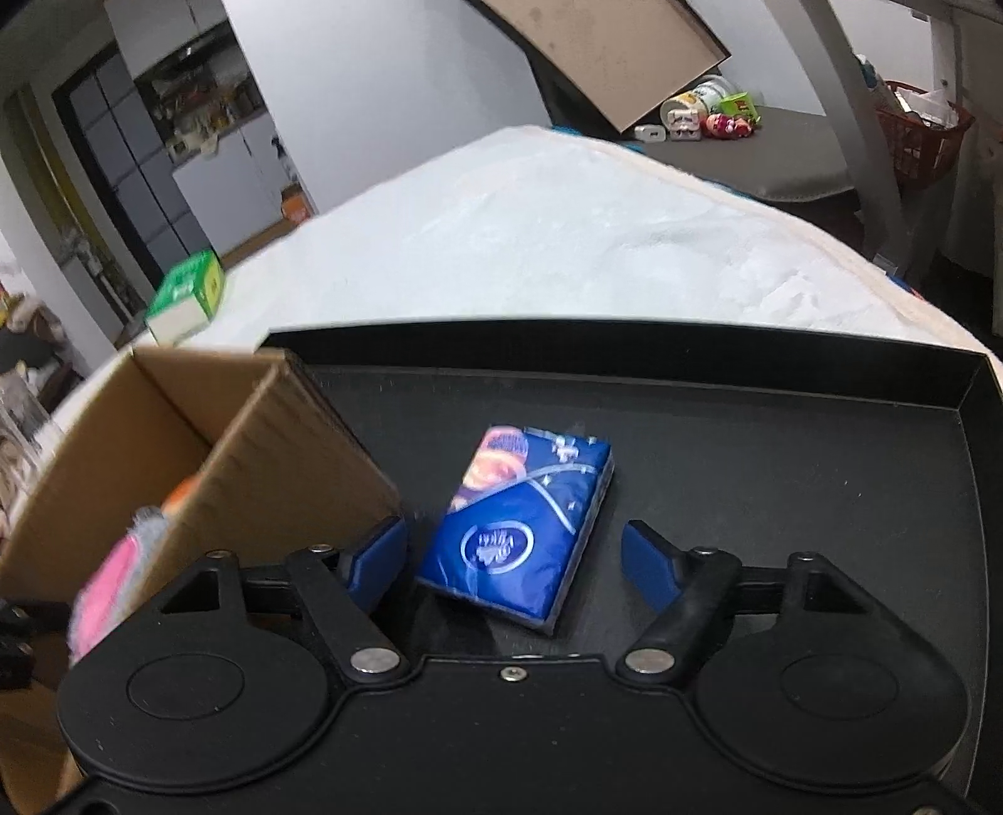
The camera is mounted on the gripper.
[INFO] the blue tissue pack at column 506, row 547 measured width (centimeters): 4.7
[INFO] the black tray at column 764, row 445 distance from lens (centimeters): 15.5
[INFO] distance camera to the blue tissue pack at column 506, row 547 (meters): 0.138
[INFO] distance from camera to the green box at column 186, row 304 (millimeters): 453
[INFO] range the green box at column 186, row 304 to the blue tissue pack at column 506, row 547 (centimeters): 53.1
